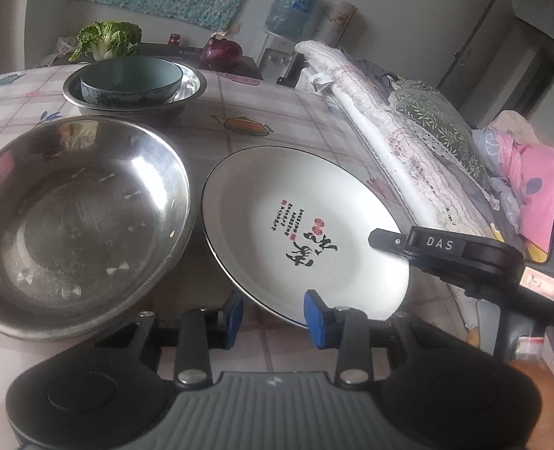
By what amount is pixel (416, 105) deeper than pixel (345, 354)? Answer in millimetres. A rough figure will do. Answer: My estimate is 386 mm.
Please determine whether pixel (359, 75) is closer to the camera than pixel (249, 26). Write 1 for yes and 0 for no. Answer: 1
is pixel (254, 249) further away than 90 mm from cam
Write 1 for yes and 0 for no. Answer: 1
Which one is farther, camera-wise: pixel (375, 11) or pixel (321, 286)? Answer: Pixel (375, 11) is further.
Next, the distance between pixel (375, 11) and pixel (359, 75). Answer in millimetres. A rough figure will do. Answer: Close to 1691 mm.
